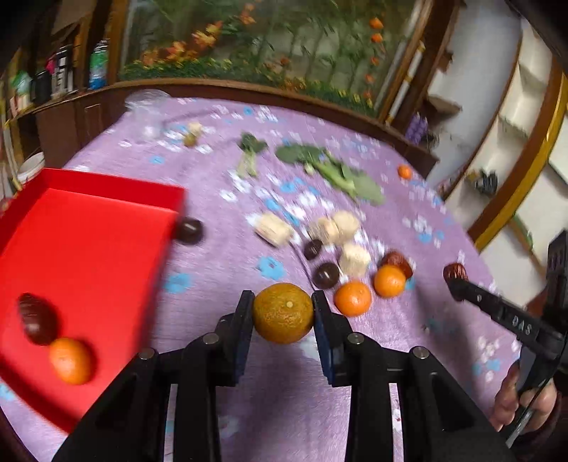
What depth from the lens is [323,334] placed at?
3.43 inches

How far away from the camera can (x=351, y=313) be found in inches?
6.91

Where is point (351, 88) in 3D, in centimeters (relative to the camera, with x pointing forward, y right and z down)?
(114.7, 45.1, -100.2)

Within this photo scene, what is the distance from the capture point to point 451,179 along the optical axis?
44.64 inches

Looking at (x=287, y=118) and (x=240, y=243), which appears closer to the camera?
(x=240, y=243)

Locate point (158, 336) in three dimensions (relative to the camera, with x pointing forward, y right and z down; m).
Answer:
(0.130, -0.092, 0.071)

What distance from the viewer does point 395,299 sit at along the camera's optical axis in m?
0.22

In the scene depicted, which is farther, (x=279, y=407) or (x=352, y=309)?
(x=352, y=309)

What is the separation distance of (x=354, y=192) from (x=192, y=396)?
0.36m

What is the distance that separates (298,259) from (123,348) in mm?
180

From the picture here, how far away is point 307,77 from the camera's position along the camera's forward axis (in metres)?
1.07

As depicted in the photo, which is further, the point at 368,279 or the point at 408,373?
the point at 368,279

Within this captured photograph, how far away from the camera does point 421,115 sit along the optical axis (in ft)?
3.90

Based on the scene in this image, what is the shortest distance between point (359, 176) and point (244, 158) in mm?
225

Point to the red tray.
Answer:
[89, 256]

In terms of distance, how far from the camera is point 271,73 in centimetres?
101.1

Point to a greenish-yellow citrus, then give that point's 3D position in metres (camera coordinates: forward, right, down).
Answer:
[283,313], at (0.101, 0.000, 0.036)

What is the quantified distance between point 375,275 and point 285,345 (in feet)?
0.41

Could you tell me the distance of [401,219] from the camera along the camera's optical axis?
13.74 inches
